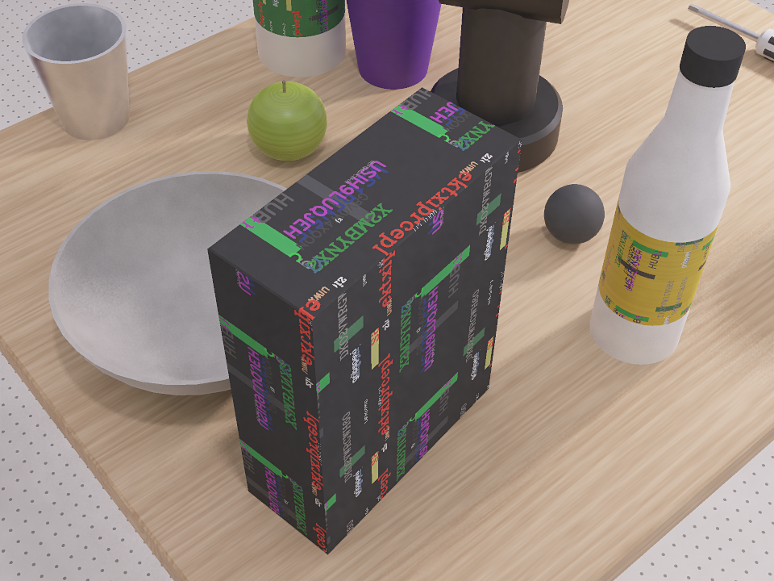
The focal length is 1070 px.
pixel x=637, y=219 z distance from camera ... 61.9 cm
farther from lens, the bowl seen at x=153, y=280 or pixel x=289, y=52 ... pixel x=289, y=52
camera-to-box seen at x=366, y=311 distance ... 49.1 cm
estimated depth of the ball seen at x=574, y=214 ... 74.4 cm
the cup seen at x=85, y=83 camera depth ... 79.6 cm
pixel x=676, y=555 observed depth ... 151.6 cm
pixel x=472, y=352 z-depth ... 62.9 cm
